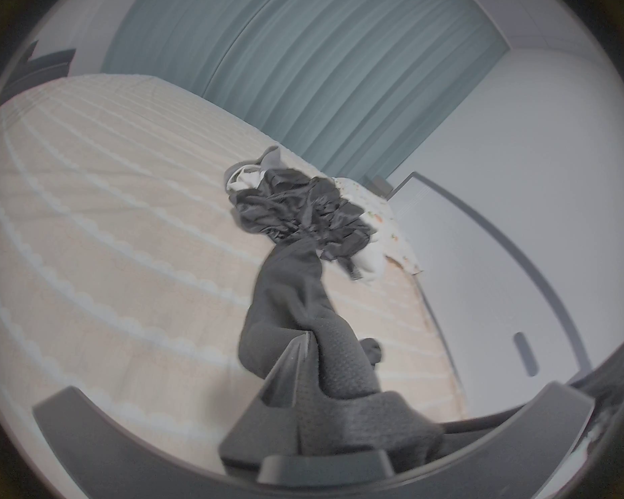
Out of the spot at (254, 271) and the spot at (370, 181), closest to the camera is the spot at (254, 271).
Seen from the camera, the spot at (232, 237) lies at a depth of 27 cm.
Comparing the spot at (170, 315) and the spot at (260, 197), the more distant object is the spot at (260, 197).
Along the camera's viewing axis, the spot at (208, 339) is 16 cm out.
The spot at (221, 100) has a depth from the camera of 103 cm.
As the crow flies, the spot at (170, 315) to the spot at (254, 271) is 13 cm.
